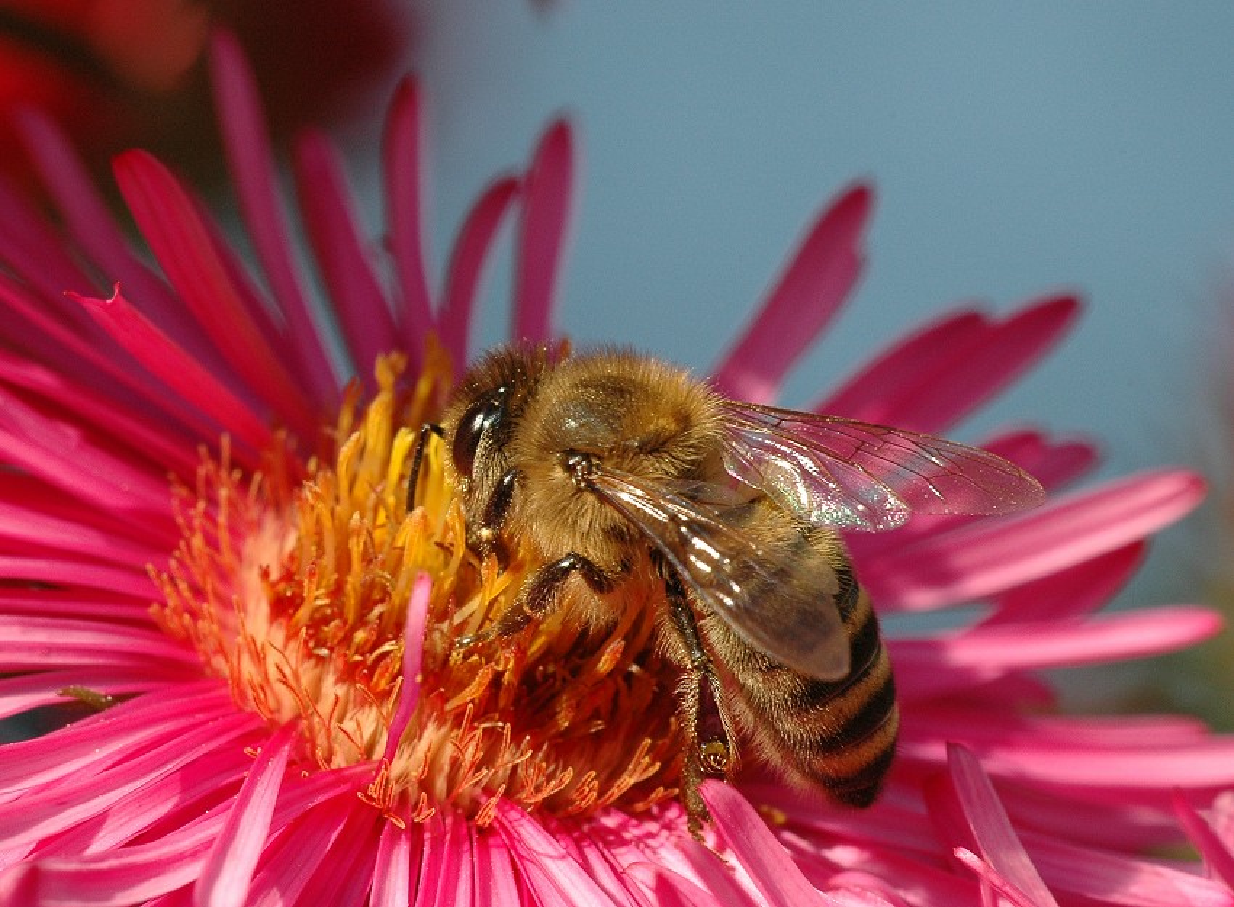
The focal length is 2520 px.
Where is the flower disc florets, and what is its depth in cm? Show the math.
Position in the image: (353, 639)
Endpoints: (183, 491), (667, 795)
Size in the image = √((667 − 183)² + (795 − 491)²) = 572 px
Physical size ≈ 1.3 cm
Distance from the camera = focal length × physical size ÷ size in the image = 2520 × 1.3 ÷ 572 = 5.7 cm
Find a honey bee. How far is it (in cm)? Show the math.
Position in the image: (709, 543)
Endpoints: (460, 386), (892, 678)
Size in the image = √((892 − 460)² + (678 − 386)²) = 521 px
Physical size ≈ 1.1 cm
Distance from the camera = focal length × physical size ÷ size in the image = 2520 × 1.1 ÷ 521 = 5.3 cm
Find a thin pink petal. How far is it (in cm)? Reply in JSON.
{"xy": [266, 209], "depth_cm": 6.5}
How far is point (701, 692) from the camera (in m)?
0.054
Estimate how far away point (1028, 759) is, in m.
0.059
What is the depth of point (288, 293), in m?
0.065
